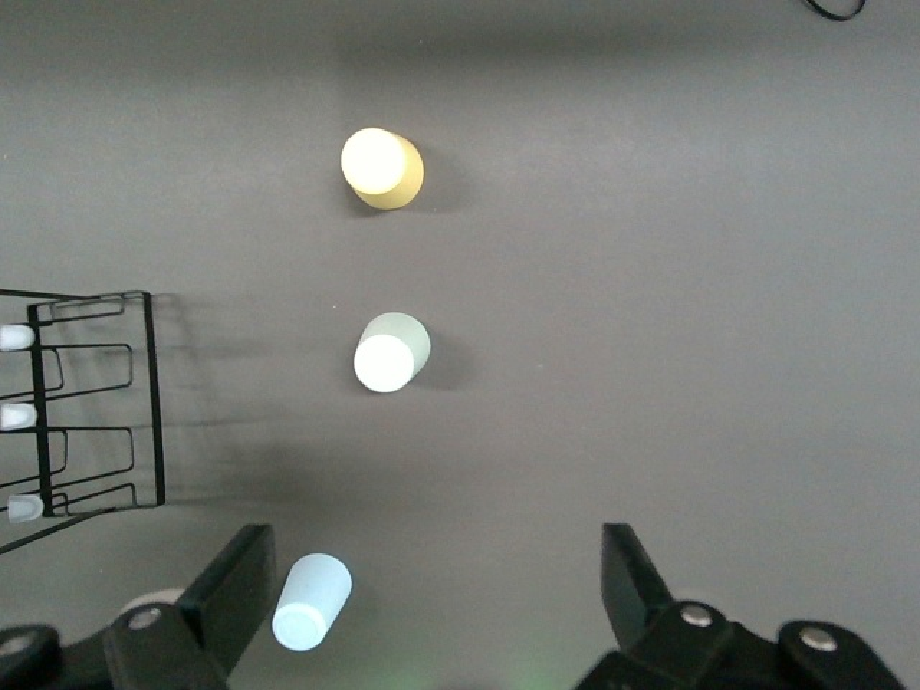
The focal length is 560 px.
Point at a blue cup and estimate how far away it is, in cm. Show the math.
Pixel: (309, 601)
Edge pixels: (283, 587), (336, 617)
Size in the image = √((336 − 283)² + (617 − 587)²) = 61 px
Real size ≈ 6.6 cm
Distance = focal length × real size / size in the image = 560 × 6.6 / 61 = 60.6 cm
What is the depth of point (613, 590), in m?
0.138
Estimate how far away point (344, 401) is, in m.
0.618
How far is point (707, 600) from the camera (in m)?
0.659
